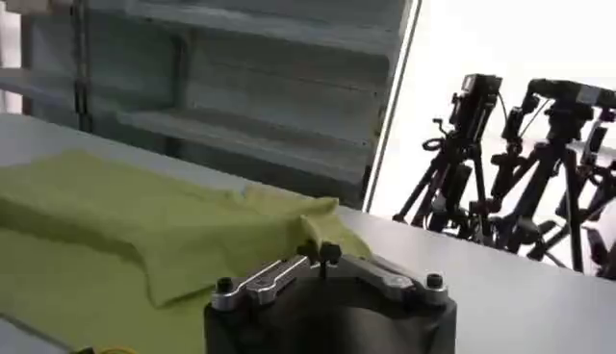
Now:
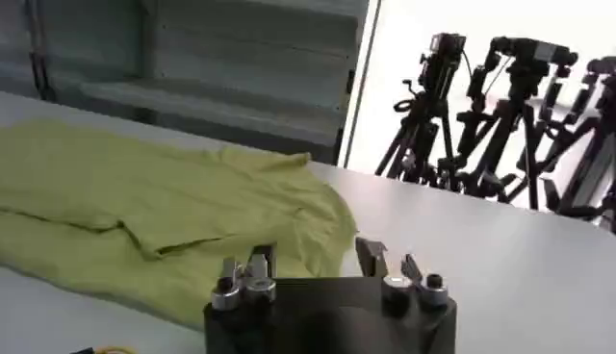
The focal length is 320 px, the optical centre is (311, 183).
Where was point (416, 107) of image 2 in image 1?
[446, 147]
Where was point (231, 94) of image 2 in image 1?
[258, 126]
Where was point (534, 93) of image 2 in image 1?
[576, 137]
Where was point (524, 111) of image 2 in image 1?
[564, 155]
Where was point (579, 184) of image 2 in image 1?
out of view
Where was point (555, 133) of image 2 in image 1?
[600, 179]
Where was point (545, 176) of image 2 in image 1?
[589, 225]
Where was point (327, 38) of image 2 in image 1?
[357, 75]
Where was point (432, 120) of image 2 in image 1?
[464, 162]
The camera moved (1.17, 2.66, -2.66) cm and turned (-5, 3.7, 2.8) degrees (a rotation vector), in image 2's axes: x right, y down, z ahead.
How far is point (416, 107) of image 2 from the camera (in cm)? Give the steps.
Match in image 1: (446, 147)
Lens distortion: small
Without the rotation = (446, 147) rotated by (5, -3.7, -2.8) degrees = (421, 114)
Disparity in y = 114 − 107 = 7 px, too small to triangulate
Estimated depth ≈ 101.7 cm
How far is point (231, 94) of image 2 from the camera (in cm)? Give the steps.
Match in image 1: (258, 126)
Lens distortion: small
Without the rotation = (258, 126) rotated by (5, -3.7, -2.8) degrees = (232, 99)
Disparity in y = 99 − 94 = 5 px, too small to triangulate
Estimated depth ≈ 125.1 cm
